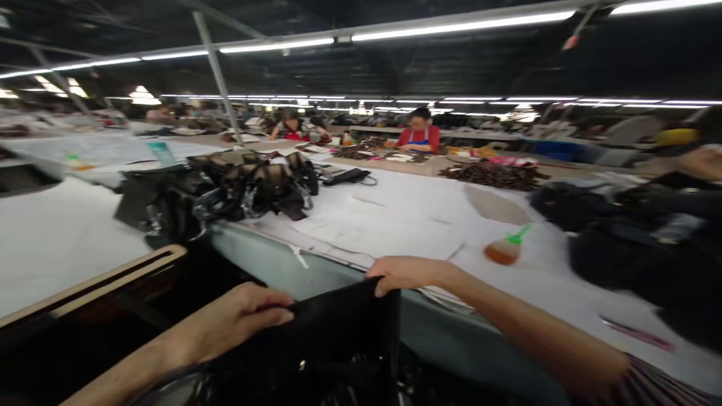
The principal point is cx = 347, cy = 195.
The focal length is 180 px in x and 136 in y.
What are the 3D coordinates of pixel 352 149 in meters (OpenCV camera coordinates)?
(0.044, -0.495, 1.407)

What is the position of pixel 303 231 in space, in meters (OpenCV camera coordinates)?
(-0.128, 0.139, 0.521)

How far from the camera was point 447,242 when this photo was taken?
505mm

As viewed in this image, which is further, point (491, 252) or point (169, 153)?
point (169, 153)

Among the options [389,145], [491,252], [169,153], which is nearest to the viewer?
[491,252]

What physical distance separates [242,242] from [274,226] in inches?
4.01

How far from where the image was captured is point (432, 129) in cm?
170.7

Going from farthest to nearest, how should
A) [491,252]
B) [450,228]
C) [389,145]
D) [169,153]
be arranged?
1. [389,145]
2. [169,153]
3. [450,228]
4. [491,252]

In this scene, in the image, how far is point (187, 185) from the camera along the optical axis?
0.555m

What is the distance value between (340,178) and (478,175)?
79.6 cm

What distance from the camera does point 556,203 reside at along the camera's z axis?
641 millimetres

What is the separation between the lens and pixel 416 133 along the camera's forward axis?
5.624 feet

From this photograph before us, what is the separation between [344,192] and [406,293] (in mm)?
520

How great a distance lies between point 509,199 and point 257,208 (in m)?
1.104

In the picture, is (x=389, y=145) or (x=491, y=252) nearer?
(x=491, y=252)

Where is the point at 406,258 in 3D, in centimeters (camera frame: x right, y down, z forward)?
(8.9, 12.3, 26.1)

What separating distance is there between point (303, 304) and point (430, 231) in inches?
18.04

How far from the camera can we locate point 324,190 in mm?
808

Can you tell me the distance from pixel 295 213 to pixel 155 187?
1.391ft

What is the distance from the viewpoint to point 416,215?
0.624 m

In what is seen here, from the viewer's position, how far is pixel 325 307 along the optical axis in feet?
0.760

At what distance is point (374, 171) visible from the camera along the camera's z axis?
3.346 feet
